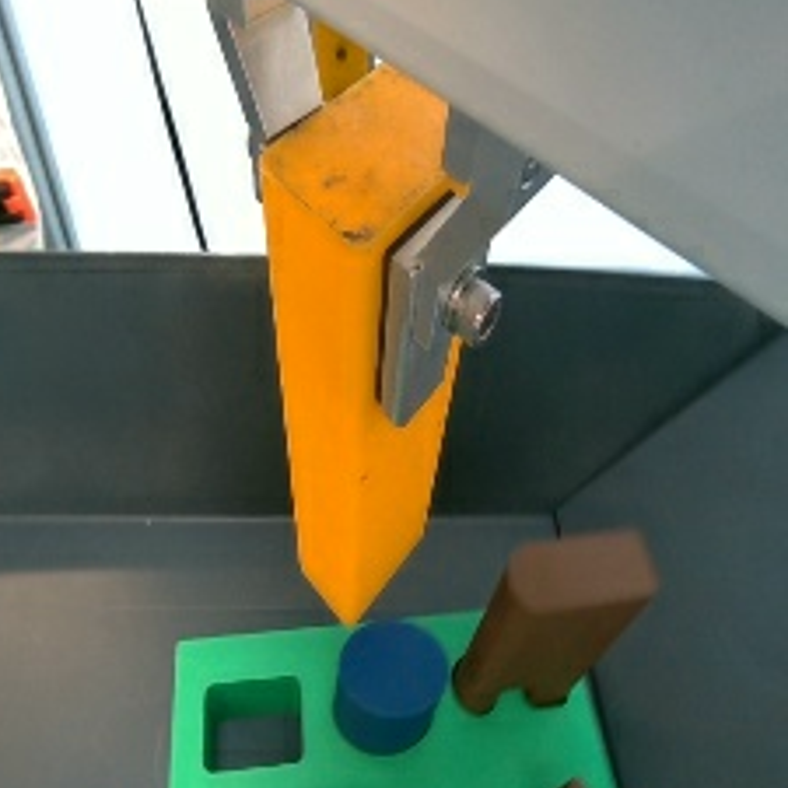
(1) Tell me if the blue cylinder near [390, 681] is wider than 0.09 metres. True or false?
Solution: False.
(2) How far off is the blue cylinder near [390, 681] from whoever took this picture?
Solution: 25.5 centimetres.
